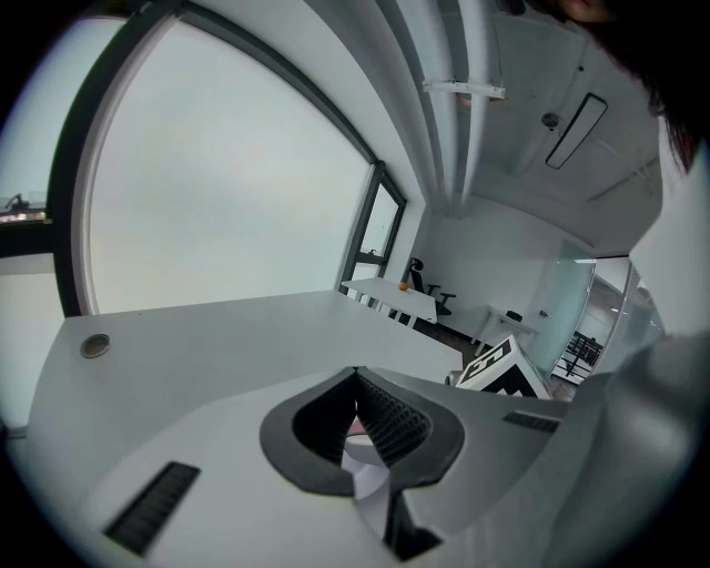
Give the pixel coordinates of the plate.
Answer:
(361, 449)

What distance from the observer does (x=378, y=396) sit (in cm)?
7.7

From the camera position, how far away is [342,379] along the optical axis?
0.09 m

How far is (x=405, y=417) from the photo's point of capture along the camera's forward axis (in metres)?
0.06

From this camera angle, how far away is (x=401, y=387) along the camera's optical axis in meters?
0.07

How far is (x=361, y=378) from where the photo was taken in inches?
3.60

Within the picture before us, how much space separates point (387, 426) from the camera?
7.1 cm

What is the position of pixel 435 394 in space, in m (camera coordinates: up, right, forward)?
(-0.052, 0.038, 0.066)

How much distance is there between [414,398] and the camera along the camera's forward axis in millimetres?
64

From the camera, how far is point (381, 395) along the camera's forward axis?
7.6 centimetres
